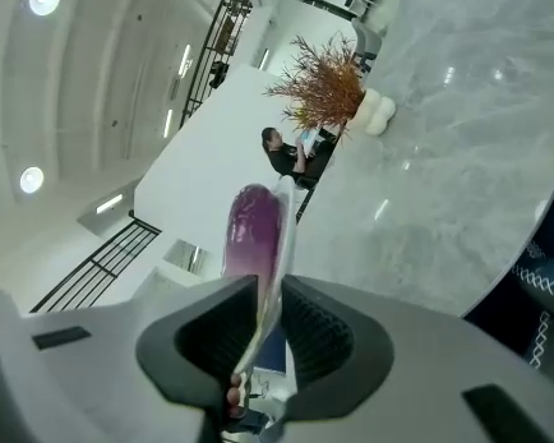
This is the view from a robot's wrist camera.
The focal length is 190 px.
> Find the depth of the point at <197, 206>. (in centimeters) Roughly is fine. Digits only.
398
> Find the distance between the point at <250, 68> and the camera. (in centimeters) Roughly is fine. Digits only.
252
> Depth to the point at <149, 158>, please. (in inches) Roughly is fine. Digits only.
265
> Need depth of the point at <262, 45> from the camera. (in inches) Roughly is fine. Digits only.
145
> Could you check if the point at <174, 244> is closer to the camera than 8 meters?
yep
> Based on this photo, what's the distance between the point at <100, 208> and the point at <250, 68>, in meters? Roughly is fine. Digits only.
5.98
